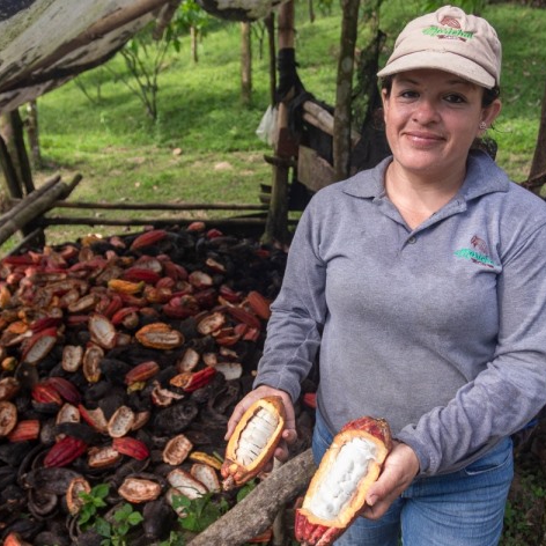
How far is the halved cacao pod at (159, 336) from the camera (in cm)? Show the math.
Opposite edges: (134, 336), (183, 336)
True size ≈ 25.6 cm
Apparent size = 183 - 134 = 49 px
Focal length ≈ 610 px
Distance from the camera = focal length × true size / apparent size = 610 × 25.6 / 49 = 318.7 cm
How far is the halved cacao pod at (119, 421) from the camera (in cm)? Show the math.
Opposite edges: (121, 405), (121, 437)
True size ≈ 14.8 cm
Apparent size = 437 - 405 = 32 px
Distance from the camera = focal length × true size / apparent size = 610 × 14.8 / 32 = 282.1 cm
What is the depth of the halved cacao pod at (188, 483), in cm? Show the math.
Opposite edges: (169, 472), (200, 497)
True size ≈ 17.2 cm
Apparent size = √((200 - 169)² + (497 - 472)²) = 40 px
Distance from the camera = focal length × true size / apparent size = 610 × 17.2 / 40 = 262.3 cm
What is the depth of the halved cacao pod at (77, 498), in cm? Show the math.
Opposite edges: (84, 478), (67, 510)
True size ≈ 15.6 cm
Apparent size = √((84 - 67)² + (510 - 478)²) = 36 px
Distance from the camera = focal length × true size / apparent size = 610 × 15.6 / 36 = 264.3 cm
